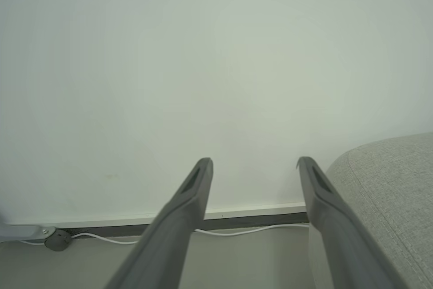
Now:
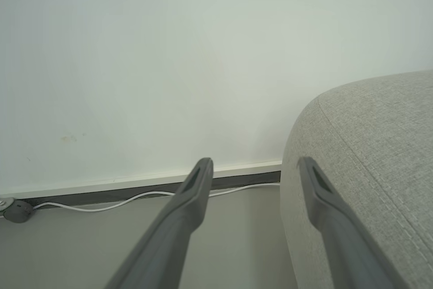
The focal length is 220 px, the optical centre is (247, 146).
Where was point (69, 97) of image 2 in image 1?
[118, 141]
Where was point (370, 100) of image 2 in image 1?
[394, 165]
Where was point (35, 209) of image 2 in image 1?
[73, 238]
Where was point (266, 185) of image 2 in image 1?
[291, 226]
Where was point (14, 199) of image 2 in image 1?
[55, 228]
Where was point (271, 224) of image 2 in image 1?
[296, 267]
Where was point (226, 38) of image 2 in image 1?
[259, 94]
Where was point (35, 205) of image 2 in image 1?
[73, 235]
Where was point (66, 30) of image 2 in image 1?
[124, 88]
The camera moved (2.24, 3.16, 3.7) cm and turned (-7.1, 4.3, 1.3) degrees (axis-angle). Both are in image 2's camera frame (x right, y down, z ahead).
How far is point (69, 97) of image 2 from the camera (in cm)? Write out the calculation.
In image 1: (118, 141)
Lens distortion: too large to triangulate
Depth by eye ≈ 39.3 cm
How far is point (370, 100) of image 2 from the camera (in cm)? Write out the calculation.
In image 1: (394, 165)
Lens distortion: small
Without the rotation = (394, 165) rotated by (7.1, -4.3, -1.3) degrees = (371, 134)
Disparity in y = 134 - 100 = 34 px
Pixels from centre = 134 - 146 = -12 px
Depth = (focal length * move down - pixels from centre * move ahead) / disparity = (220 * 3.16 - (-12) * 3.7) / 34 = (695.2 - (-44.4)) / 34 = 739.6 / 34 = 21.8 cm
